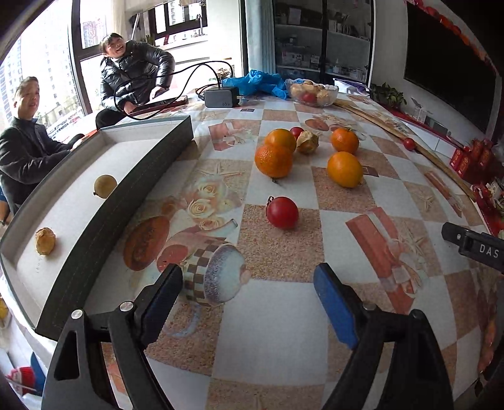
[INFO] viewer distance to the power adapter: 33.2 centimetres.
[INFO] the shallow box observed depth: 10.8 centimetres.
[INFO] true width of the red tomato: 2.4 centimetres.
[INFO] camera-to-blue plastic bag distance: 37.7 centimetres.
